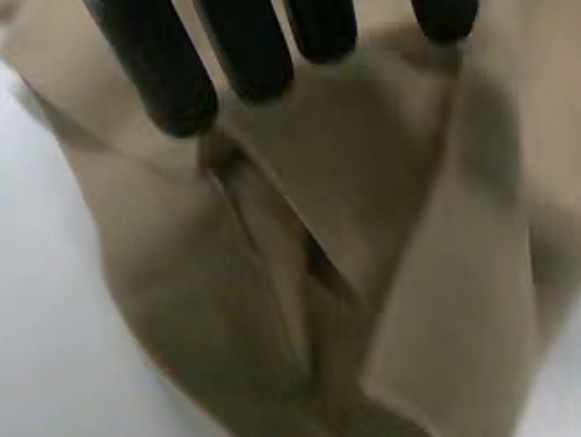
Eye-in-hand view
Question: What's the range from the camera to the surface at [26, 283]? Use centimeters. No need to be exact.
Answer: 21 cm.

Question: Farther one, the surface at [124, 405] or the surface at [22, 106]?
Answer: The surface at [22, 106].

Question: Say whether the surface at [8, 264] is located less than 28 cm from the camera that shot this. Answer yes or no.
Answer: Yes.

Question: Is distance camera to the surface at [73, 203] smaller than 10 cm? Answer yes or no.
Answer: No.

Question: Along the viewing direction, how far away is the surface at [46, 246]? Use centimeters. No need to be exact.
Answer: 21 cm.

